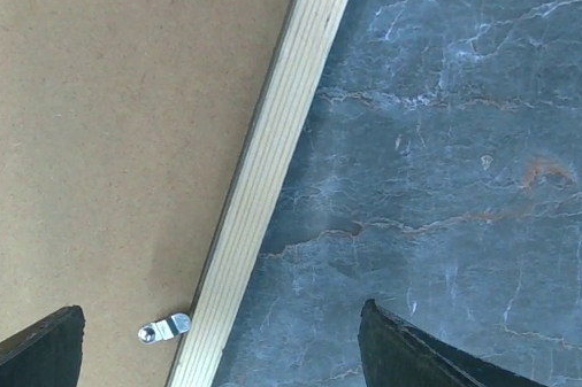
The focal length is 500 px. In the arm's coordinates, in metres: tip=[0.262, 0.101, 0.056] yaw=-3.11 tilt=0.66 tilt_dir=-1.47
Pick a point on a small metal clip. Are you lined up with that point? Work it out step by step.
Small metal clip: at (161, 330)
Spot straight below the gripper: (225, 287)
Offset right in the image ≈ -0.026 m
Offset up in the image ≈ -0.019 m
Image right, in the arm's axes = (cos(yaw), sin(yaw)) = (cos(-3.11), sin(-3.11)) = (-1.000, -0.032)
Image up, in the arm's axes = (-sin(yaw), cos(yaw)) = (0.032, -1.000)
Move = offset right × image right + offset up × image up = -0.026 × (-1.000, -0.032) + (-0.019) × (0.032, -1.000) = (0.025, 0.020) m
Goal = tip + move = (0.262, 0.101) + (0.025, 0.020) = (0.287, 0.121) m
Distance to move = √(0.025² + 0.020²) = 0.032 m
Lined up (within 0.02 m)? 0.032 ≥ 0.02, so no
